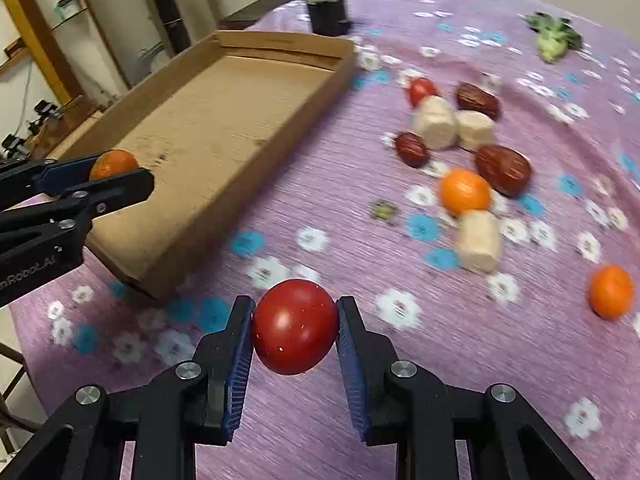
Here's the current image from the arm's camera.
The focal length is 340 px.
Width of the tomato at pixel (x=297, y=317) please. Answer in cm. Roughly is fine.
I'd put it at 3 centimetres.
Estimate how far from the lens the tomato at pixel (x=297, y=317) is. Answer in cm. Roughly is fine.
10 centimetres or so.
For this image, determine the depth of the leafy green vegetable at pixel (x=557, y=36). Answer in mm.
Around 304 millimetres.
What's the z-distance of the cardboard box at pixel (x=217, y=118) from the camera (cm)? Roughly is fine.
32 centimetres or so.
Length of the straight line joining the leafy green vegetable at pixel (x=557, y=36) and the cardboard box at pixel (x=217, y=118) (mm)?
I get 460 millimetres.
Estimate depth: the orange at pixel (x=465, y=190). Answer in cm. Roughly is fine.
I'd say 18 centimetres.
